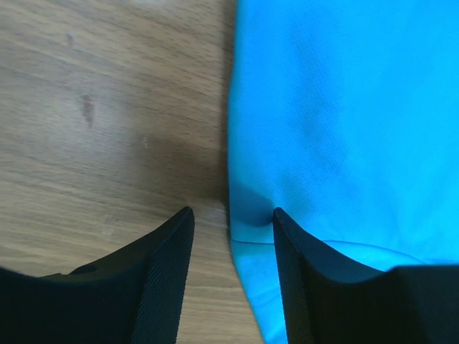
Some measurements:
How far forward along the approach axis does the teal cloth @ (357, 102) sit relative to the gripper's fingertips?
0.037 m
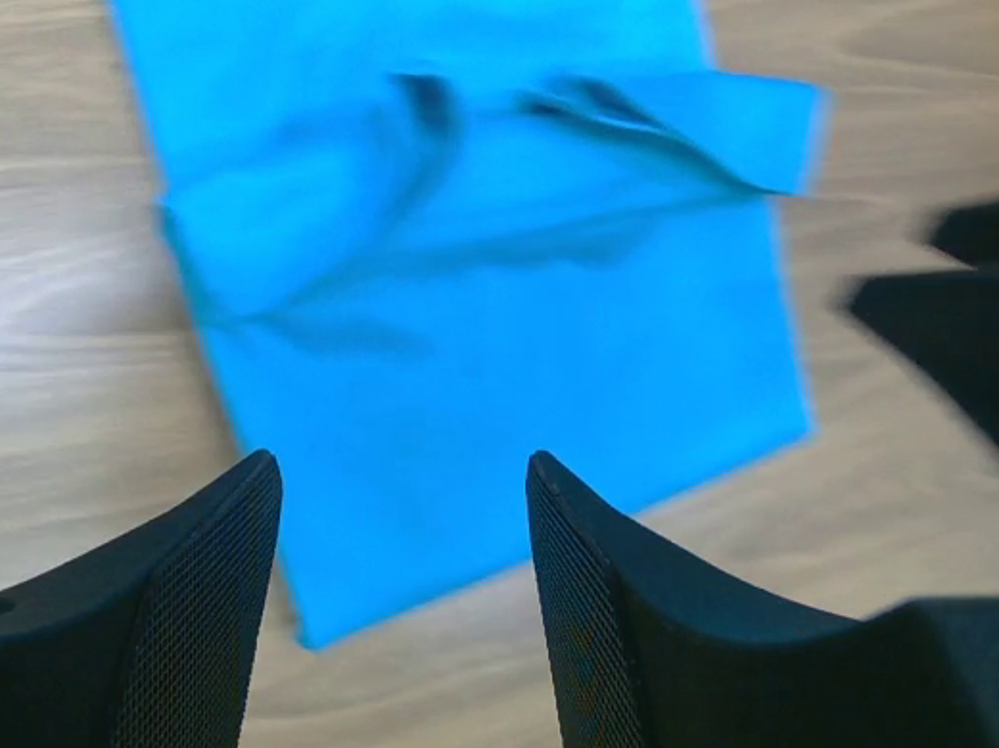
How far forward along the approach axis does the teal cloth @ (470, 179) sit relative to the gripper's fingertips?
0.126 m
